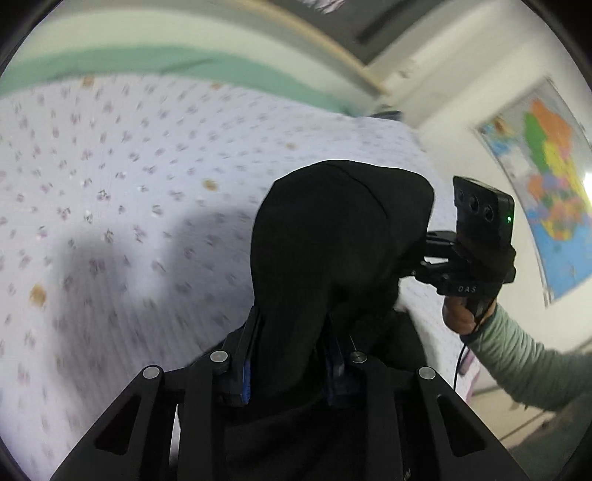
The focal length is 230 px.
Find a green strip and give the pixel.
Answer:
(185, 63)

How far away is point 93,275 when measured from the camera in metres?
0.155

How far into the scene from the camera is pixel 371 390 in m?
0.061

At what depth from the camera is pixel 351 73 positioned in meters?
0.572

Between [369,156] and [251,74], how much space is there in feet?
1.293

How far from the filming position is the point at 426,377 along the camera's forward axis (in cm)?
6.4

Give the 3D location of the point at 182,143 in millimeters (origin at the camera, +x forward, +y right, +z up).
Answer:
(264, -147, 154)

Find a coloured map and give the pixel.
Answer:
(548, 185)

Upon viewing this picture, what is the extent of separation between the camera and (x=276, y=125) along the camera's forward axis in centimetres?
39.9

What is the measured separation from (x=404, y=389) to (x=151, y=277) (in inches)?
8.68

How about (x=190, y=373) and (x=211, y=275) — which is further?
(x=211, y=275)

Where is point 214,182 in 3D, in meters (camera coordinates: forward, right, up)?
(0.282, -0.099, 0.096)

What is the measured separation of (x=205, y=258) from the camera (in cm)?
24.3

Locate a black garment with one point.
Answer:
[333,241]

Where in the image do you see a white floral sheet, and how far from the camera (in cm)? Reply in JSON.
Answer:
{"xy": [111, 185], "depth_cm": 18.8}

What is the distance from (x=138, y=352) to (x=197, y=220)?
0.519 ft

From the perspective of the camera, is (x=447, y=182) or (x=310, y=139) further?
(x=447, y=182)

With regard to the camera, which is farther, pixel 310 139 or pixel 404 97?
pixel 404 97

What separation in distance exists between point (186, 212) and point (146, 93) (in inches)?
8.38

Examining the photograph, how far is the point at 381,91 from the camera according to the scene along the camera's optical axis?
0.698 m

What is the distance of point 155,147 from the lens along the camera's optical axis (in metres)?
0.236
